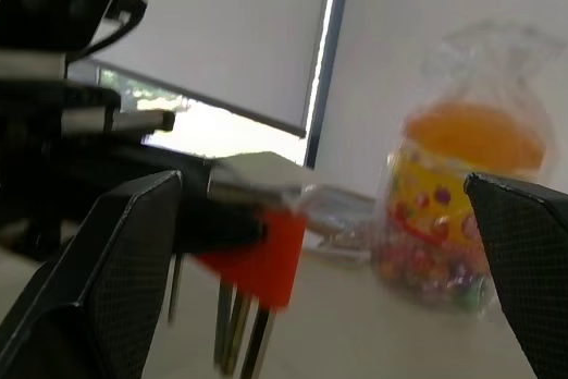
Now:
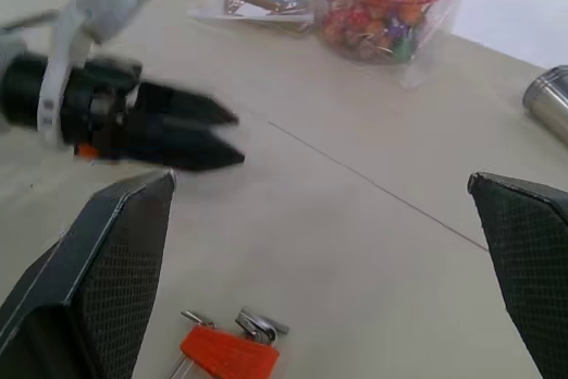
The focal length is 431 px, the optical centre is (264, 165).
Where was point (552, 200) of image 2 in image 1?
on the gripper
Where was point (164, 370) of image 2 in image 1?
out of view
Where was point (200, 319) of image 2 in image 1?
out of view
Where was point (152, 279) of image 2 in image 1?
on the gripper
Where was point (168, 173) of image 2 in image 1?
on the gripper
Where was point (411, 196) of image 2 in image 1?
out of view
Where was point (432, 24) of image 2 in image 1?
hidden
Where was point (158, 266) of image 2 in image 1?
on the gripper
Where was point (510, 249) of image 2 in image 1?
on the gripper
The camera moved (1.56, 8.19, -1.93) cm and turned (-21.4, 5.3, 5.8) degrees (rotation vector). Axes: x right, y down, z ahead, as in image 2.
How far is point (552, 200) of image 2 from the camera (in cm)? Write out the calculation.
Same point in image 1: it moves with the camera, so can't triangulate
Depth ≈ 7.4 cm
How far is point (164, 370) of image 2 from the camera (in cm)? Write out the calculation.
Same point in image 1: out of view, so can't triangulate
Depth ≈ 21.8 cm
